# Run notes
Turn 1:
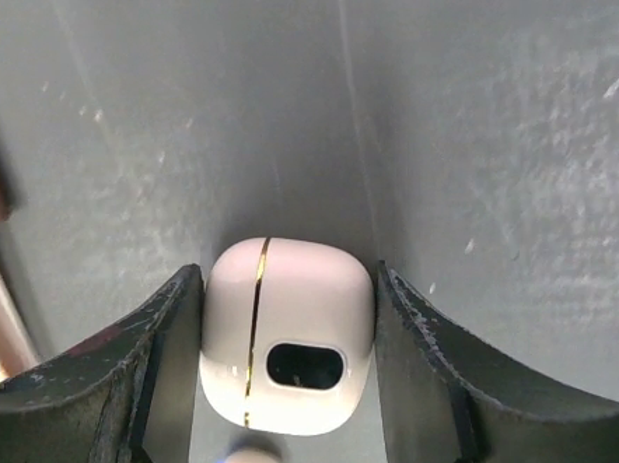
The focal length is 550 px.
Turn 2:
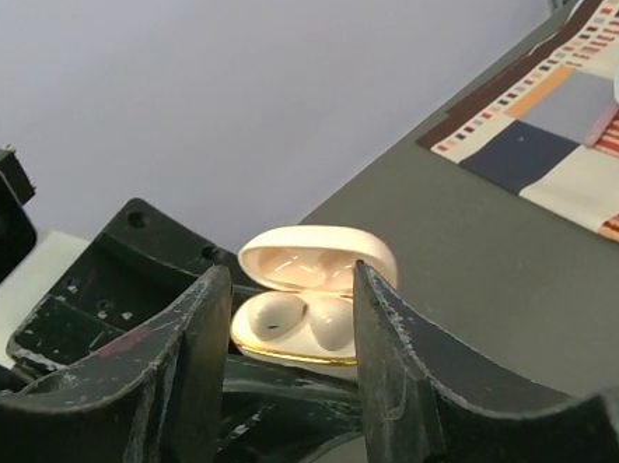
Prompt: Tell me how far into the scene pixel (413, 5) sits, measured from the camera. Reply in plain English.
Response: In camera coordinates, pixel (413, 5) has a depth of 69.5 cm.

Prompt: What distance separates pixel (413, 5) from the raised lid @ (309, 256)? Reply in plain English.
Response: Going straight from pixel (413, 5) to the raised lid @ (309, 256) covers 62.2 cm.

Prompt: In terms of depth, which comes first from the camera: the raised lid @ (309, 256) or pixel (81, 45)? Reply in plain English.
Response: Between the raised lid @ (309, 256) and pixel (81, 45), the one more in the foreground is the raised lid @ (309, 256).

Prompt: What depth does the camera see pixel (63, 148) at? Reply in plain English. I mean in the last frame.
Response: Pixel (63, 148) is at a depth of 57.2 cm.

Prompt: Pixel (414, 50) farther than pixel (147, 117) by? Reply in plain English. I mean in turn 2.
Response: Depth-wise, pixel (414, 50) exceeds pixel (147, 117) by 12.6 cm.

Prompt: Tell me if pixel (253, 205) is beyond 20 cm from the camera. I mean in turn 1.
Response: No.

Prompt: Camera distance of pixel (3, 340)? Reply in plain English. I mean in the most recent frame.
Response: Pixel (3, 340) sits 19.3 cm from the camera.

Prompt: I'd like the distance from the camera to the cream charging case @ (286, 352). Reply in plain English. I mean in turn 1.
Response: The cream charging case @ (286, 352) sits 13.6 cm from the camera.

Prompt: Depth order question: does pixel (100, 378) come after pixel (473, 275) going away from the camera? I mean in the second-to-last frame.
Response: No.

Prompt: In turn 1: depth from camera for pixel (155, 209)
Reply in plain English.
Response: The camera is separated from pixel (155, 209) by 15.6 cm.

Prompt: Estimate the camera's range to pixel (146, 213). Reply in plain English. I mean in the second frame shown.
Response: The distance from the camera to pixel (146, 213) comes out to 21.5 cm.

